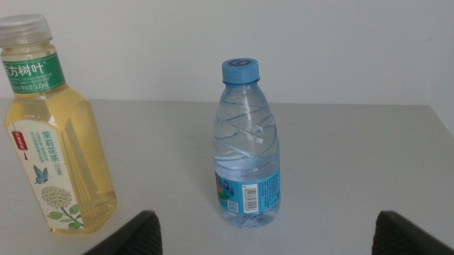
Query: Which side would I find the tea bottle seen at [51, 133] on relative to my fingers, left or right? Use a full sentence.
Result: The side of the gripper that the tea bottle seen at [51, 133] is on is the left.
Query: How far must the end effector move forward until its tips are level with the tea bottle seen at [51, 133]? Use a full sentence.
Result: To be level with the tea bottle seen at [51, 133], the gripper must still advance 7.0 in.
